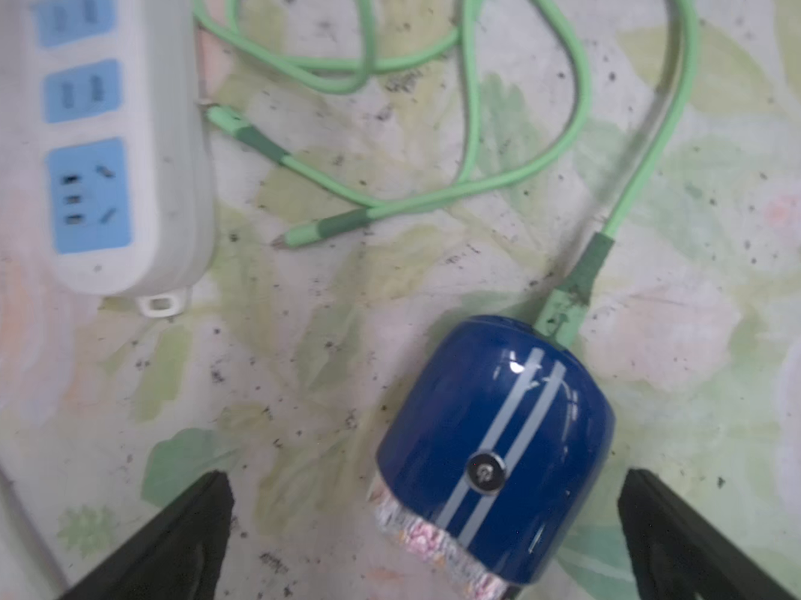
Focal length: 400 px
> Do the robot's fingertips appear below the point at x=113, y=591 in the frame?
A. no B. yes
A.
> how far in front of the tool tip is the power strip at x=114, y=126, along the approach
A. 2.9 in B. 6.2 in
A.
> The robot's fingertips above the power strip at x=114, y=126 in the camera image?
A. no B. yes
A.
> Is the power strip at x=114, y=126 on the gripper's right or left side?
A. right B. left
B.
